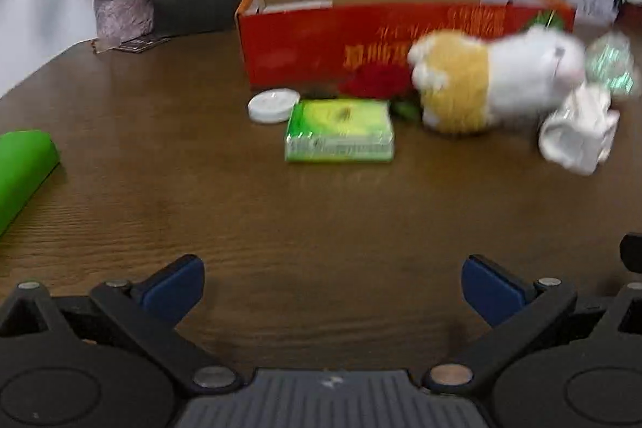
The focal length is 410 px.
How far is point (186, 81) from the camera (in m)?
0.39
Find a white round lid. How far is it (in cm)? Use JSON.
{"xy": [273, 106], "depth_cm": 30.2}
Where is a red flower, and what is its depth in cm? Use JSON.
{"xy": [375, 81], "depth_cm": 31.8}
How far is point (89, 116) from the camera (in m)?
0.34
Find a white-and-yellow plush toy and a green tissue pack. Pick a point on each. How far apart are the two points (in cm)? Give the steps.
White-and-yellow plush toy: pixel (489, 78), depth ≈ 23.4 cm
Green tissue pack: pixel (339, 130), depth ≈ 24.9 cm
Difference in the image plane ≈ 9.7 cm
Depth difference = 24.9 - 23.4 = 1.5 cm
Straight-line distance = √(difference in the image plane² + depth difference²) = √(9.7² + 1.5²) = 9.8 cm
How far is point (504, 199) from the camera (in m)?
0.21
